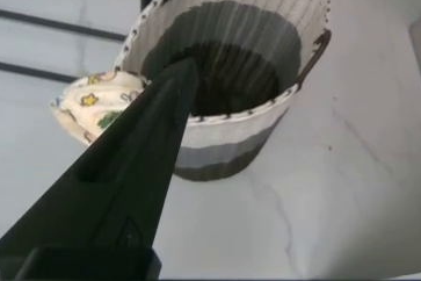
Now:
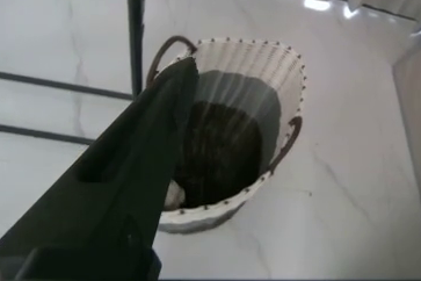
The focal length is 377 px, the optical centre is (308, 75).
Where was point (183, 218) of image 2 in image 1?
[204, 130]
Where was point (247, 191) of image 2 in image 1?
[274, 102]
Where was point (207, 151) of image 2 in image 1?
[219, 100]
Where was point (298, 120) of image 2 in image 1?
[327, 33]
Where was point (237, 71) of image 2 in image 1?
[253, 2]
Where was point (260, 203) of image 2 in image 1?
[278, 156]
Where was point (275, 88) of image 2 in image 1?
[294, 23]
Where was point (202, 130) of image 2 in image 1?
[214, 77]
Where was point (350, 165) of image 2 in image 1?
[370, 121]
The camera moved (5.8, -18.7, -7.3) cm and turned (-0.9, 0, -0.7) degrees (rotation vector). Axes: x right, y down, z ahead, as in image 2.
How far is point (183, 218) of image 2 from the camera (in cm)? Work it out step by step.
In image 1: (204, 130)
Lens distortion: small
Corrected for the turn = (204, 130) rotated by (0.9, 0, 0.7) degrees = (204, 123)
Parallax in y = 123 - 218 = -95 px
Pixels from centre = 123 - 75 = 48 px
Depth = (focal length * move down - pixels from centre * move ahead) / parallax = (377 * (-18.7) - 48 * (-7.3)) / (-95) = (-7049.9 - (-350.4)) / (-95) = -6699.5 / (-95) = 70.5 cm
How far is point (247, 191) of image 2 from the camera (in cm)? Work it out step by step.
In image 1: (274, 102)
Lens distortion: small
Corrected for the turn = (274, 102) rotated by (0.9, 0, 0.7) degrees = (274, 96)
Parallax in y = 96 - 191 = -95 px
Pixels from centre = 96 - 75 = 21 px
Depth = (focal length * move down - pixels from centre * move ahead) / parallax = (377 * (-18.7) - 21 * (-7.3)) / (-95) = (-7049.9 - (-153.3)) / (-95) = -6896.6 / (-95) = 72.6 cm
